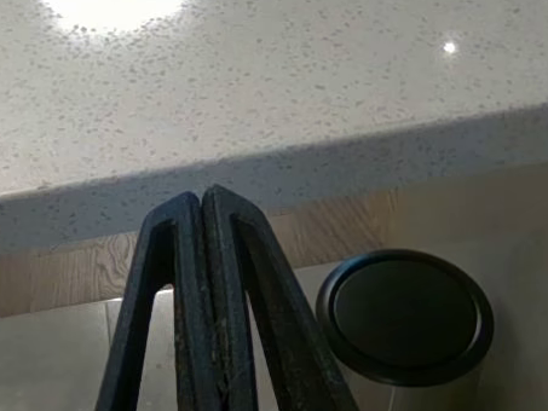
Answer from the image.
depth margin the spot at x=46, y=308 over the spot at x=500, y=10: 848 mm
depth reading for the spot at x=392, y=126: 369 mm
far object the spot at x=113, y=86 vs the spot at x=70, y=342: the spot at x=70, y=342
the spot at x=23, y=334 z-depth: 1243 mm
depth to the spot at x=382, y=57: 405 mm
